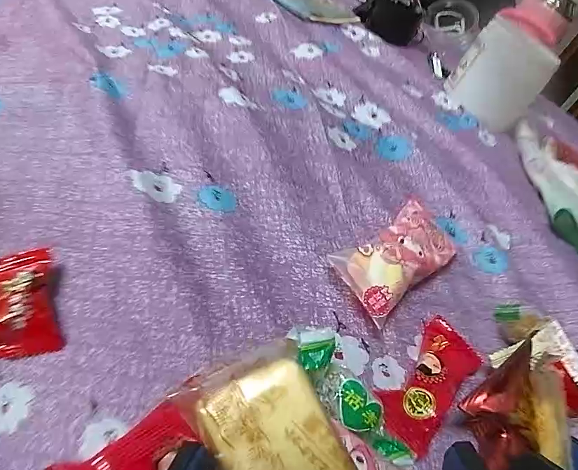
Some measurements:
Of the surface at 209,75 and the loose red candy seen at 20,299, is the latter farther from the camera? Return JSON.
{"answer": false}
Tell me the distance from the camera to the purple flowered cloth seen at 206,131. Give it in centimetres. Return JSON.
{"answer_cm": 24.1}
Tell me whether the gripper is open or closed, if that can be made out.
The gripper can't be seen clearly enough to tell whether it is open or closed.
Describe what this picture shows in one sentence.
Several wrapped sweets and snacks lie on a purple cloth patterned with white and blue flowers, with a white container with a pink top and other items in the background.
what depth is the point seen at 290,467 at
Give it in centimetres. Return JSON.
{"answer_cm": 11.0}
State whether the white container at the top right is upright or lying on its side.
Roughly upright
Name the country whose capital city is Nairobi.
Nairobi is the capital of Kenya.
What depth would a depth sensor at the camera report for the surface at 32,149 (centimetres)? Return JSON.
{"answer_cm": 19.6}
